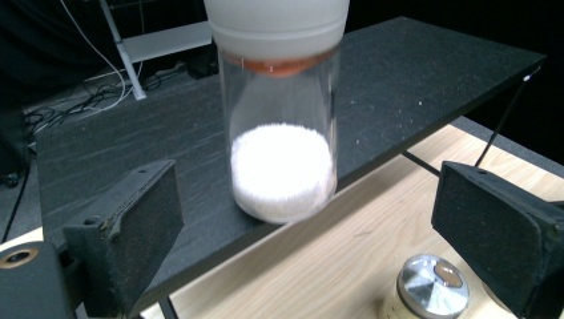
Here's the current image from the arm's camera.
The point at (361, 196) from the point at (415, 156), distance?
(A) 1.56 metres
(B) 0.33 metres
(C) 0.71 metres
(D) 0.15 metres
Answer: D
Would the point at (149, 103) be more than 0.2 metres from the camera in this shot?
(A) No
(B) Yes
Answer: B
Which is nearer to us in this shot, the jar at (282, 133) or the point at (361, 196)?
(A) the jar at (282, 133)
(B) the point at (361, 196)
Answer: A
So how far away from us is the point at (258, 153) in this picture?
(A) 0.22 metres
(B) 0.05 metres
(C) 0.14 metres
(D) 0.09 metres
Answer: C
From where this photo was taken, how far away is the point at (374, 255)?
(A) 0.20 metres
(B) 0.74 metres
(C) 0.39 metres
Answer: C
